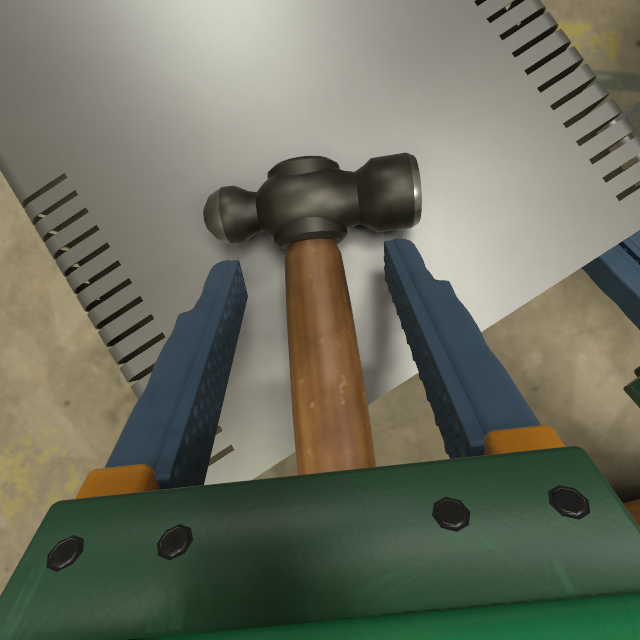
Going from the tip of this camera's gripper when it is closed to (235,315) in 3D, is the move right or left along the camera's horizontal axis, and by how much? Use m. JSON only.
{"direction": "left", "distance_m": 0.027}

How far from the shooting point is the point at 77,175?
19.7 cm

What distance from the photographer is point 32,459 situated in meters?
0.46

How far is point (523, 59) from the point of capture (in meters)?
0.19

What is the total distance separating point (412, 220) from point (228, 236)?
75mm

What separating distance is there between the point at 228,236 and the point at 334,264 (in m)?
0.04

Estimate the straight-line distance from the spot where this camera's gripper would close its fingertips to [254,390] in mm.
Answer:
61

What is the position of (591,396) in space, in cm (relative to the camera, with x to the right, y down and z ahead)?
(28.0, 7.9, 43.3)

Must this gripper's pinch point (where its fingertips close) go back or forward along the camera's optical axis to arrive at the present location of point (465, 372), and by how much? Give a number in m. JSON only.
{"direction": "back", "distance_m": 0.075}

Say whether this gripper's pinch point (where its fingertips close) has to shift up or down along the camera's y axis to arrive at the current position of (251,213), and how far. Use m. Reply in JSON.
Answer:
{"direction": "up", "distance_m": 0.023}

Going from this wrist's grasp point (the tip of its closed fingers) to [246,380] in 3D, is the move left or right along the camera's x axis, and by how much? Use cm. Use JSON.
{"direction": "left", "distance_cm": 3.0}

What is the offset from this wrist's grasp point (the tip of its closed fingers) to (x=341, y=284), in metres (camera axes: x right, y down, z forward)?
(0.011, 0.006, 0.001)

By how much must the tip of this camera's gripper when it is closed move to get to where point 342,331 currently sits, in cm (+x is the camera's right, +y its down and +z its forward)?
(1.1, 2.5, -0.3)

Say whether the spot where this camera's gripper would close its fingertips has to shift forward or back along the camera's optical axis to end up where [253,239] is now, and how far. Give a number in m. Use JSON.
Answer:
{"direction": "forward", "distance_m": 0.024}

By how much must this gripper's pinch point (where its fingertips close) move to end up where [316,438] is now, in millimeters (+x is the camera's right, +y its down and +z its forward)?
(1, 65, -7)

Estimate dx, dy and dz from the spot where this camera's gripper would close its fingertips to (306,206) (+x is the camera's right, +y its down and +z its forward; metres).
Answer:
(-0.003, -0.024, -0.005)

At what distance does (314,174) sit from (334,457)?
4.29 inches

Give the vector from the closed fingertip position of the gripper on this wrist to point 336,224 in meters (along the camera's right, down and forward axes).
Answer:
(0.009, -0.018, 0.000)

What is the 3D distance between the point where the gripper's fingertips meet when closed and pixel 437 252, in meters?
0.06

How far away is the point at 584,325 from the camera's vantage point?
438 millimetres
